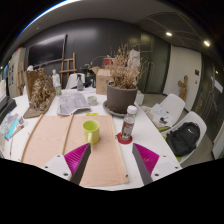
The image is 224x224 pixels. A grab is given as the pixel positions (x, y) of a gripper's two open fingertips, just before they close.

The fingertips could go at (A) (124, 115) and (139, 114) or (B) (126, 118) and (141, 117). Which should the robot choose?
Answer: A

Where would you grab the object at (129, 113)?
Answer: [[124, 112], [137, 116]]

